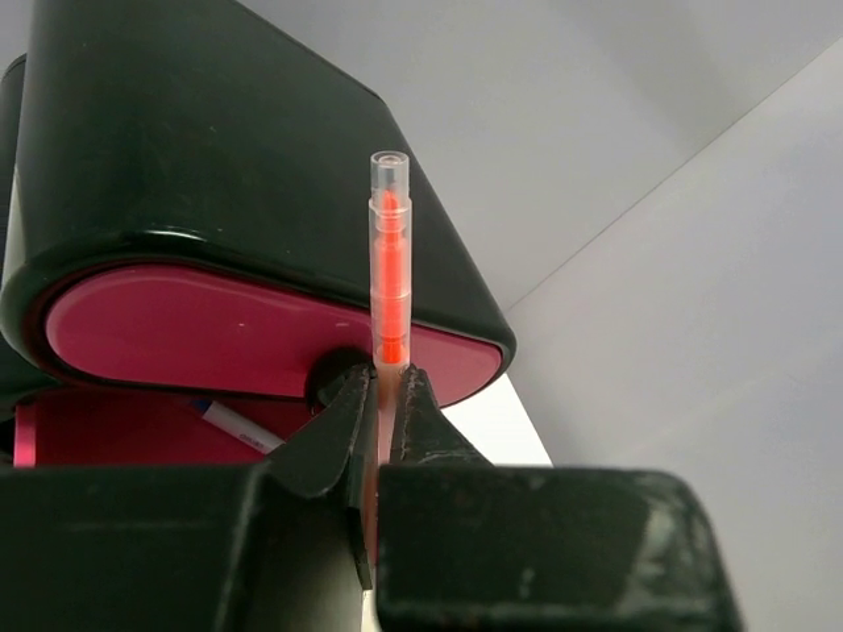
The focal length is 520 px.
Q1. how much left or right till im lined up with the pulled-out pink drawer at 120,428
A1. Left by 9.4 cm

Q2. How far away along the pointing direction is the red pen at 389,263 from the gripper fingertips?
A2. 0.6 cm

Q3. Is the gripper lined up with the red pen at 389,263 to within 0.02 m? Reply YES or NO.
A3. NO

